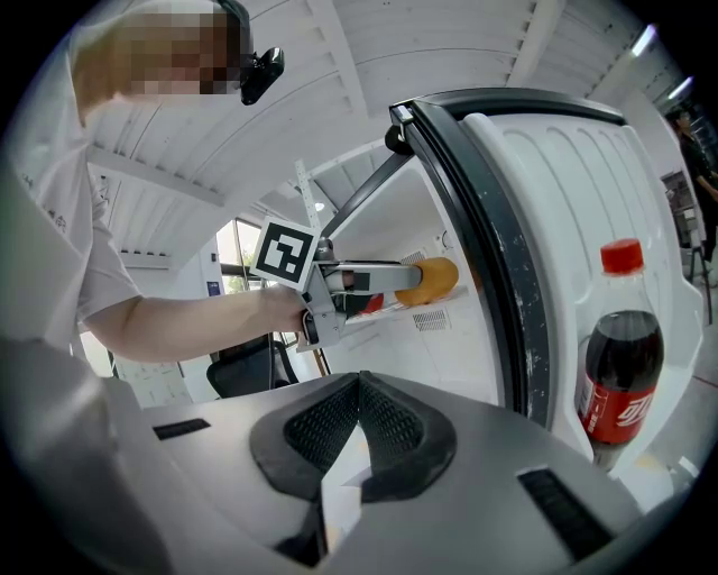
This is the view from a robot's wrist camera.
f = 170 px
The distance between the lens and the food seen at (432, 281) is 195 mm.
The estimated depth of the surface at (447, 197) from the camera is 102 mm.
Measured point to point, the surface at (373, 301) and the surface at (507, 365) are 295 mm apart.
